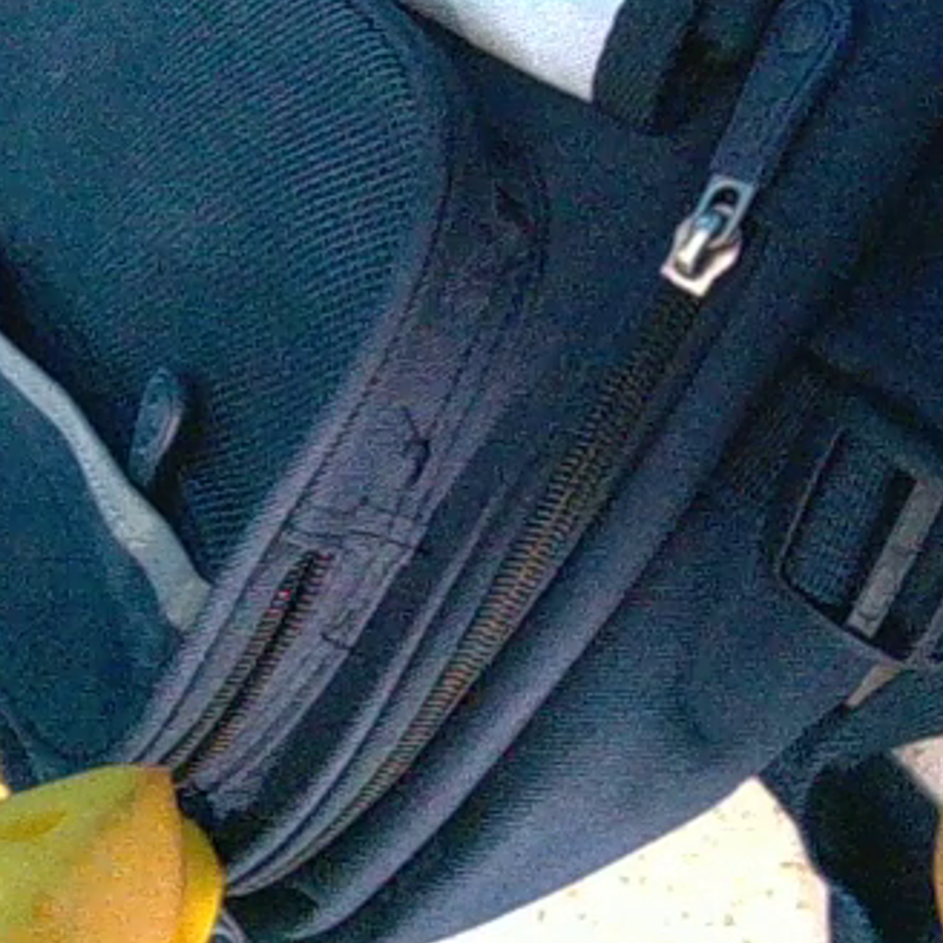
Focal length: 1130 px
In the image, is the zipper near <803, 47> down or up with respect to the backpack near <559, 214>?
Up

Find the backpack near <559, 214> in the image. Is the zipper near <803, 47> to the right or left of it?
Right

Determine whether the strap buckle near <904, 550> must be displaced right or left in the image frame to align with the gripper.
Left

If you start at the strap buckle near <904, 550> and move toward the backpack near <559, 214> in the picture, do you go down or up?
Up

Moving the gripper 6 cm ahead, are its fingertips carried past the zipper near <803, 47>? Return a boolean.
False

